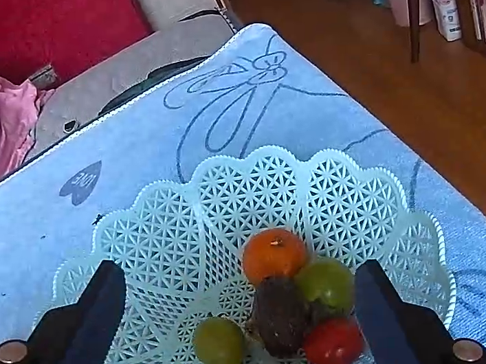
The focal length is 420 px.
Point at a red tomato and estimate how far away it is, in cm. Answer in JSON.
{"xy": [334, 345], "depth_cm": 18.0}
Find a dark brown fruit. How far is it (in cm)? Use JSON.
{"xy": [280, 313], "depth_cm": 19.1}
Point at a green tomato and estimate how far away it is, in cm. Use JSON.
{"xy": [219, 338], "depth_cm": 20.0}
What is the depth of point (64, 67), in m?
2.97
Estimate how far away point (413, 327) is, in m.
0.08
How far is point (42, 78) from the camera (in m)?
2.87
